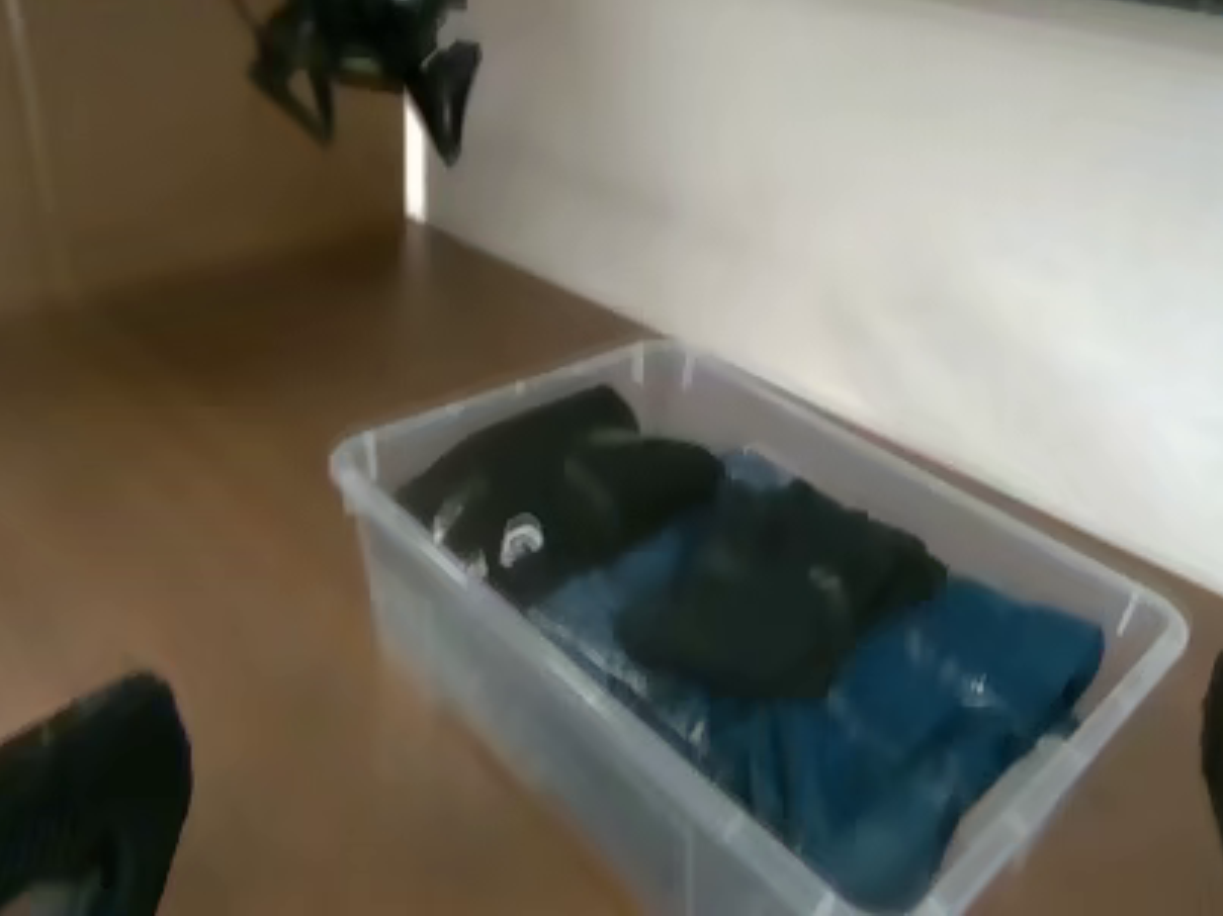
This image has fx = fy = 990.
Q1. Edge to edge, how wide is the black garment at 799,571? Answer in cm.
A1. 9.6 cm

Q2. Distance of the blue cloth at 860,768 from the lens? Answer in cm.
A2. 44.4 cm

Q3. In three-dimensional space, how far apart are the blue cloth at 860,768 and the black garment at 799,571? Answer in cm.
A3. 10.2 cm

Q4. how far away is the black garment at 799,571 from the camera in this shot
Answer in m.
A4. 0.510 m

